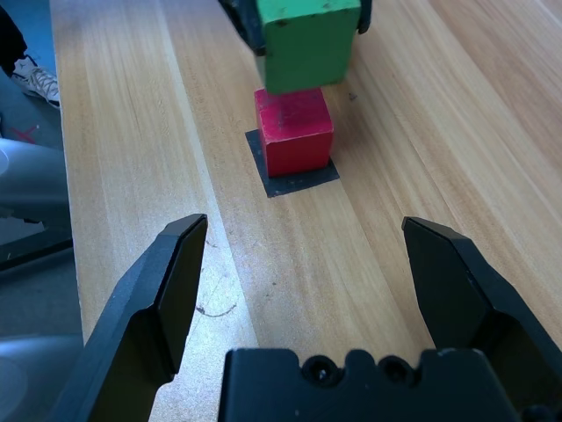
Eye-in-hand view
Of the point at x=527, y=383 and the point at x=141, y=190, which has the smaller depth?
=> the point at x=527, y=383
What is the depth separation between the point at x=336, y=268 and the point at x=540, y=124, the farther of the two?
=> 38 mm
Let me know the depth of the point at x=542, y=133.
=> 238 mm
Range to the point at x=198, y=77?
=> 266 mm
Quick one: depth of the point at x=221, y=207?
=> 222 mm
